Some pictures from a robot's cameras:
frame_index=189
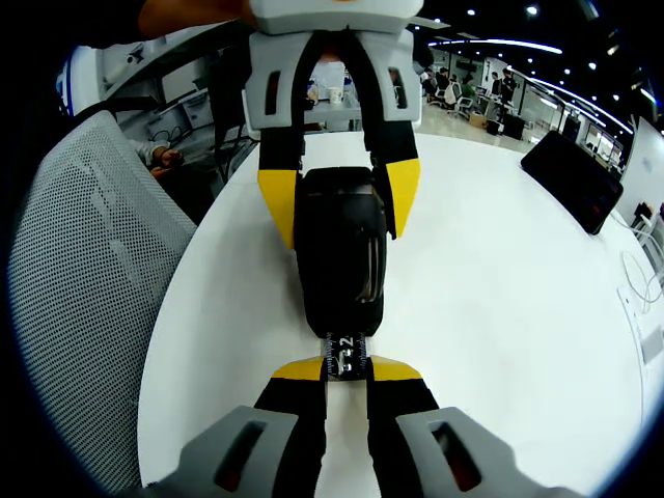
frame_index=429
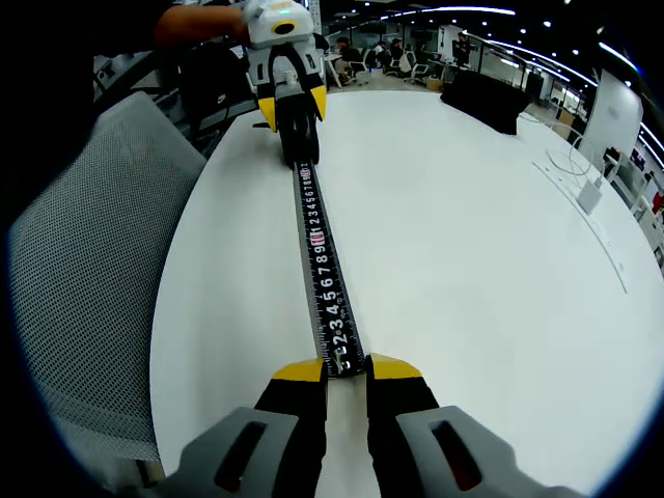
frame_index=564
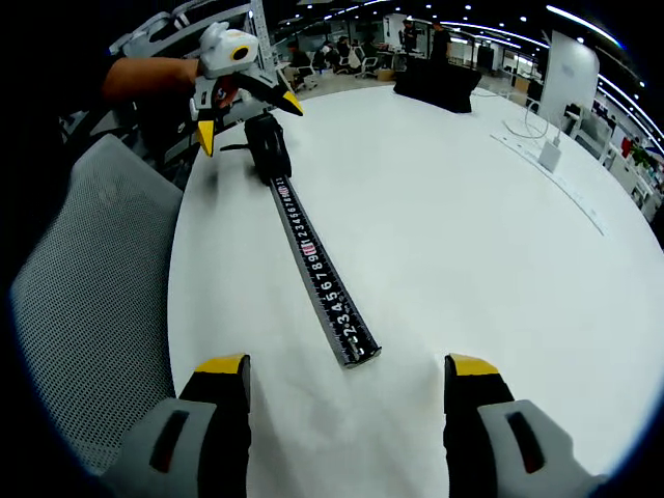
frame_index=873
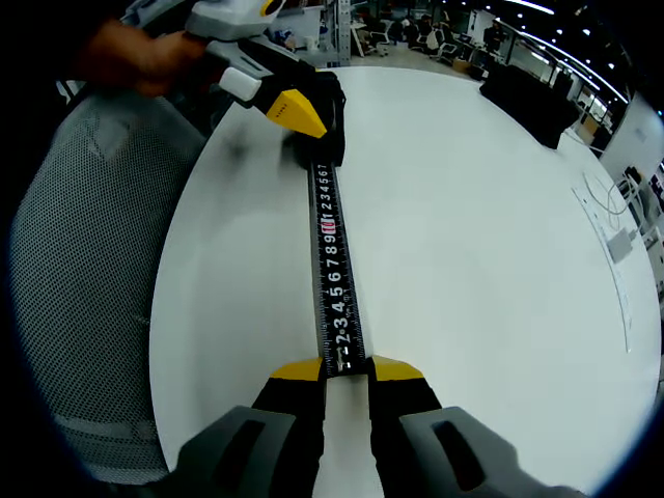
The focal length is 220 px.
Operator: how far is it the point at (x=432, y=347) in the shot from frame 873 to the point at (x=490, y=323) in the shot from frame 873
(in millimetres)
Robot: 51
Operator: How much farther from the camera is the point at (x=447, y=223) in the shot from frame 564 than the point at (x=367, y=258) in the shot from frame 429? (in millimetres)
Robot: 31
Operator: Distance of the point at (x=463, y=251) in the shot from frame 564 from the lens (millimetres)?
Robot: 181
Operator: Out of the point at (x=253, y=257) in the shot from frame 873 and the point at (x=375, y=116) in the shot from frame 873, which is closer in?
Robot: point at (x=253, y=257) in the shot from frame 873
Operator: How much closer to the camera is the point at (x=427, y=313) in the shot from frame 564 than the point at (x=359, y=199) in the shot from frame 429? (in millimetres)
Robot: 58
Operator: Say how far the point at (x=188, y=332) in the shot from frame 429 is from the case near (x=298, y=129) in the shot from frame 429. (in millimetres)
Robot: 230
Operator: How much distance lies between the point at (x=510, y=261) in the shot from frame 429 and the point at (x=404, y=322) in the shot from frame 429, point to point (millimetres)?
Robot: 121
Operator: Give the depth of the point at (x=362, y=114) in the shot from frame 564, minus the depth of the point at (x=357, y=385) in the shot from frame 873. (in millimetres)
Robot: 280
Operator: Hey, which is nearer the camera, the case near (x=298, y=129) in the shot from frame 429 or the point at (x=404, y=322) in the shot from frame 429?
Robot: point at (x=404, y=322) in the shot from frame 429
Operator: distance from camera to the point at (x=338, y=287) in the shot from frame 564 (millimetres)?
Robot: 158
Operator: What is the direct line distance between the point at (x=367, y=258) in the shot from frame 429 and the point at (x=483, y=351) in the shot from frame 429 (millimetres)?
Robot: 113
